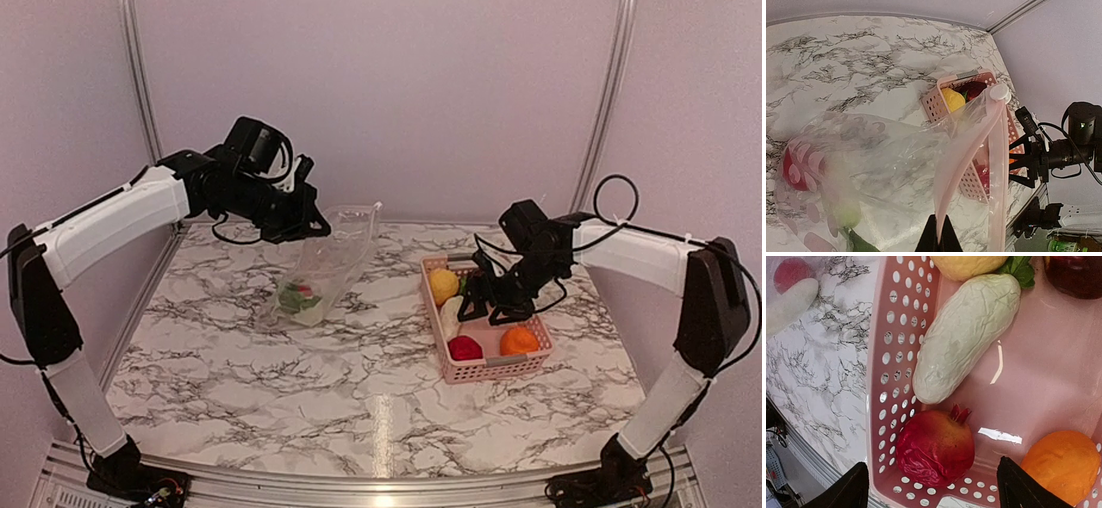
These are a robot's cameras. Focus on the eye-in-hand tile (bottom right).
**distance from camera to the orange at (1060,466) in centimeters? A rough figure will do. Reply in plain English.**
It's about 10 cm away.

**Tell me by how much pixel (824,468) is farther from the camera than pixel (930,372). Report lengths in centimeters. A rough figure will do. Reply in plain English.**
Approximately 22 cm.

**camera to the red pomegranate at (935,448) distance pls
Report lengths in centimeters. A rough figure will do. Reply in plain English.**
Maybe 13 cm.

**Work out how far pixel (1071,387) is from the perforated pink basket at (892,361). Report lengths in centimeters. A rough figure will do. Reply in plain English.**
Roughly 16 cm in a straight line.

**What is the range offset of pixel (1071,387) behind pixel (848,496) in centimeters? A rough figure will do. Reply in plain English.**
Around 7 cm deeper.

